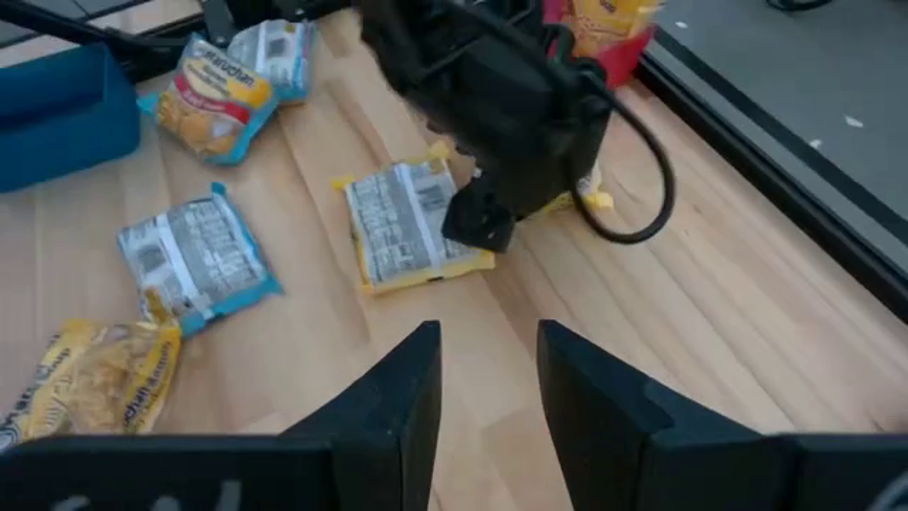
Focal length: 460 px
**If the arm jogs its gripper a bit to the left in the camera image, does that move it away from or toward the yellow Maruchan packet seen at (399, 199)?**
toward

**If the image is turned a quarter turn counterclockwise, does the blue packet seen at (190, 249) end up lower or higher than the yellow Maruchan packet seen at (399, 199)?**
lower

